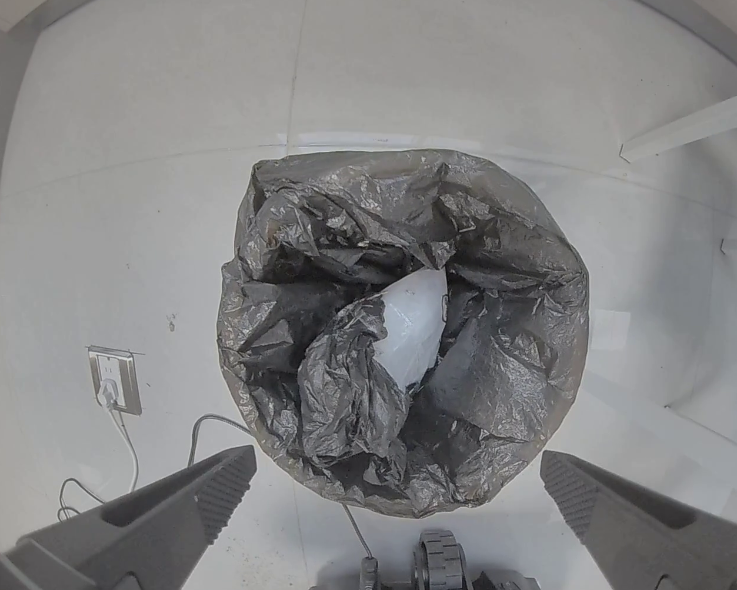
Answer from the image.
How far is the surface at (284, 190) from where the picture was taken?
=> Somewhere near 6.4 in.
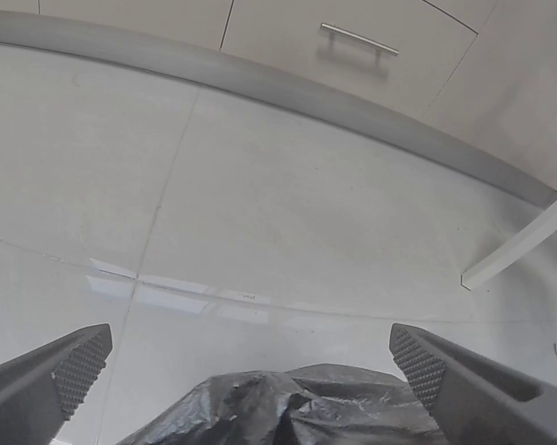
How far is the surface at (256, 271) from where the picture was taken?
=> Somewhere near 15.1 in.
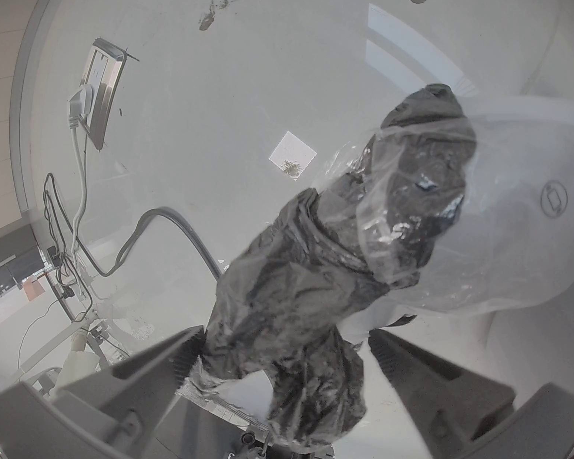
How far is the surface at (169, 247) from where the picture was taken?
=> Somewhere near 6.4 in.
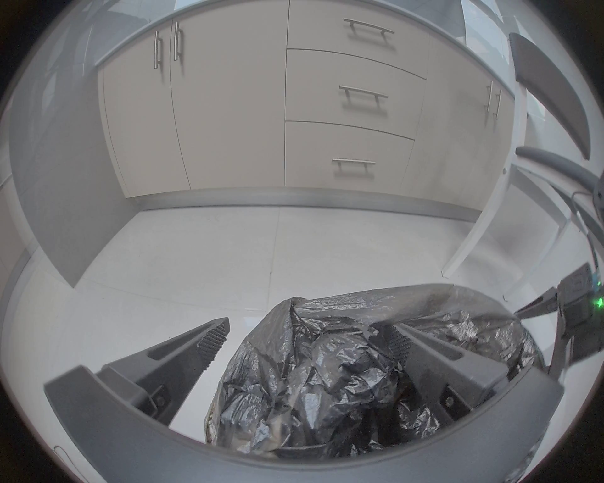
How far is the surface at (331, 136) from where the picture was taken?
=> Somewhere near 18.1 in.
